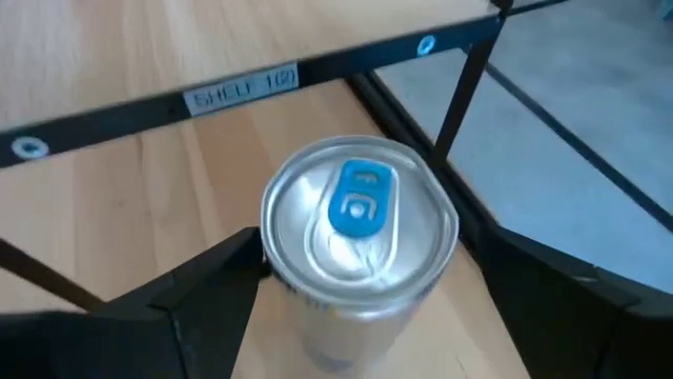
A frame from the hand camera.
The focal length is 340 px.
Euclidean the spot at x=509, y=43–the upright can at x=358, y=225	2.142 m
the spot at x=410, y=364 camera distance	0.195 m
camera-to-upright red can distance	Upright red can not visible
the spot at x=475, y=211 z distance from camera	0.242 m
